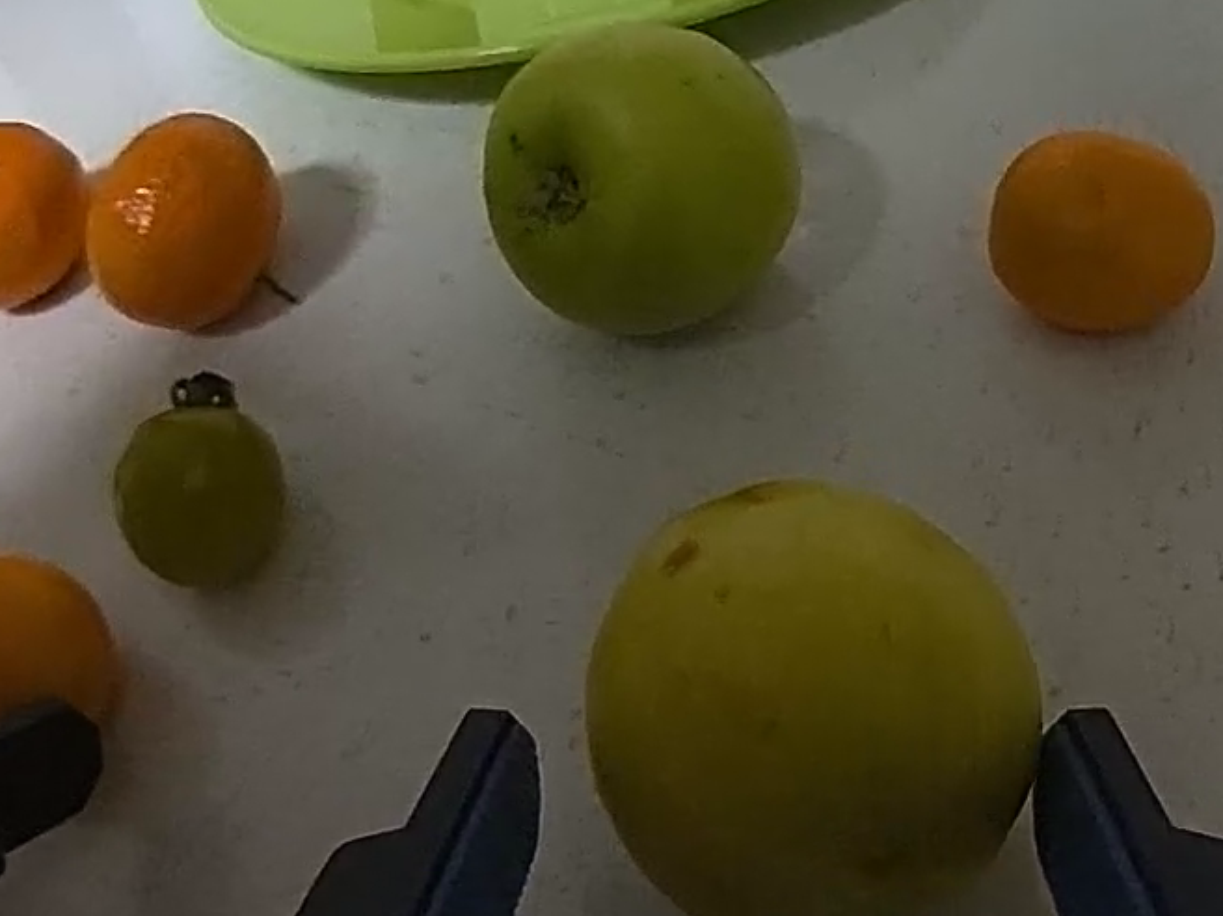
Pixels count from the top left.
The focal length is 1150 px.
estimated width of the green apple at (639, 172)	4.8 cm
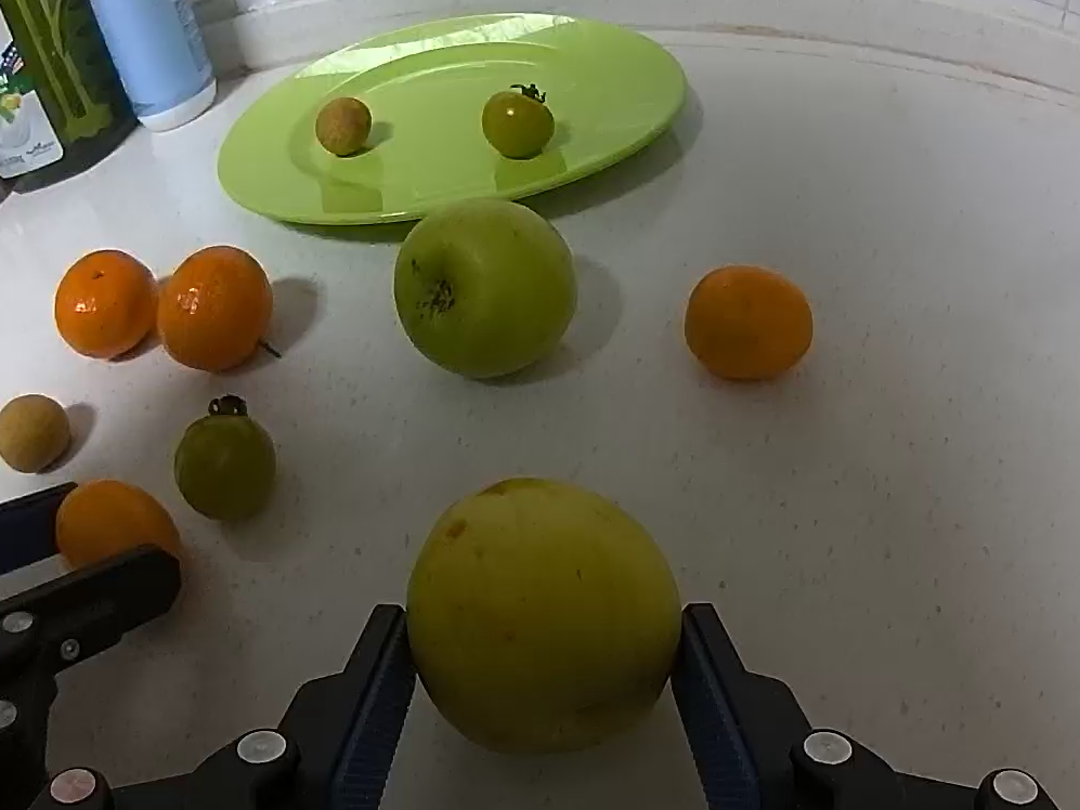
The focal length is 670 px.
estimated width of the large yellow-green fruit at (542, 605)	4.5 cm
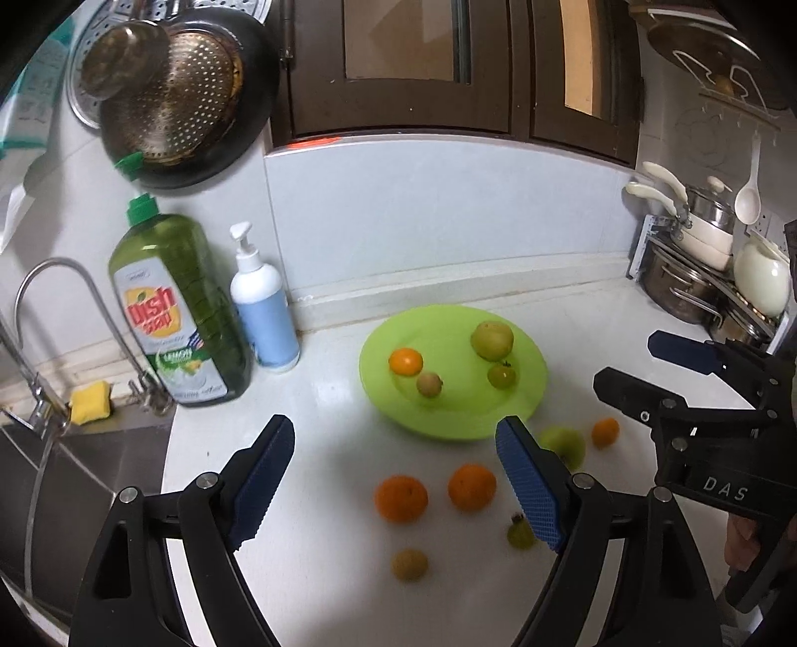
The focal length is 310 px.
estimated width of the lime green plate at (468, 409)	21.6 cm
